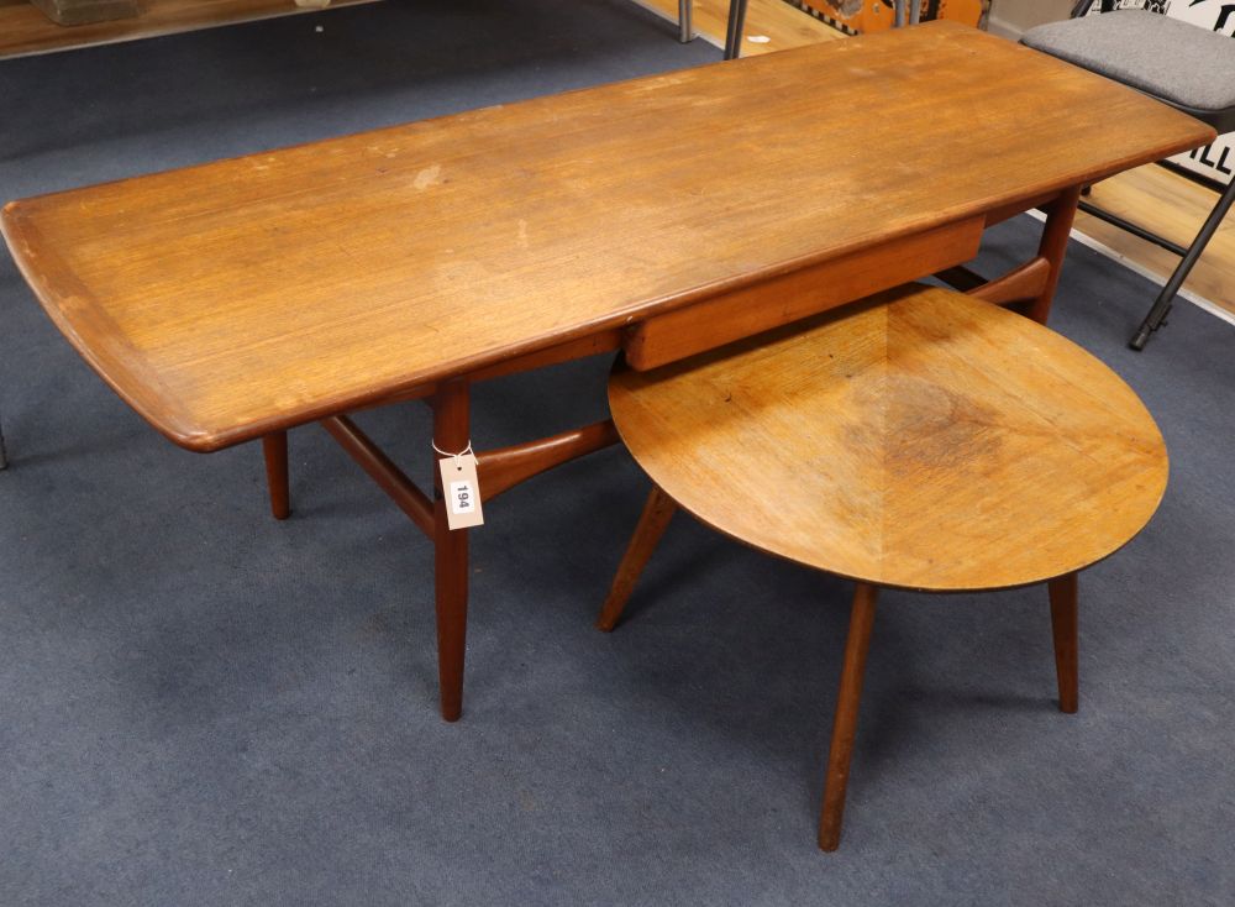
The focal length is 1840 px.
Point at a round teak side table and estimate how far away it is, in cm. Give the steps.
Pixel: (899, 462)
Opposite edges: (632, 452), (1166, 472)
Span in the image = sqrt((1166 - 632)^2 + (472 - 452)^2) = 534 px
Physical span: about 57.9 cm
Distance from the camera = focal length * physical span / span in the image = 1840 * 57.9 / 534 = 199.5 cm
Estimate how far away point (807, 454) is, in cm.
196.8
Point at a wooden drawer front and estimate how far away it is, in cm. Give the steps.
Pixel: (798, 294)
Opposite edges: (625, 351), (981, 232)
Span in the image = sqrt((981 - 625)^2 + (351 - 232)^2) = 375 px
Physical span: about 42.2 cm
Distance from the camera = focal length * physical span / span in the image = 1840 * 42.2 / 375 = 207.1 cm
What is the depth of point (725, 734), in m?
2.173
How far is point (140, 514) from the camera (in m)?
2.407
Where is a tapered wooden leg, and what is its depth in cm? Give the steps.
Pixel: (451, 551)
Opposite edges: (448, 383), (451, 719)
Span in the image = sqrt((451 - 448)^2 + (719 - 383)^2) = 336 px
Physical span: about 37.3 cm
Distance from the camera = focal length * physical span / span in the image = 1840 * 37.3 / 336 = 204.3 cm
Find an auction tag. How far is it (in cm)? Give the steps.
Pixel: (461, 491)
Opposite edges: (455, 456), (466, 528)
Span in the image = sqrt((466 - 455)^2 + (528 - 456)^2) = 73 px
Physical span: about 7.7 cm
Distance from the camera = focal length * physical span / span in the image = 1840 * 7.7 / 73 = 194.1 cm
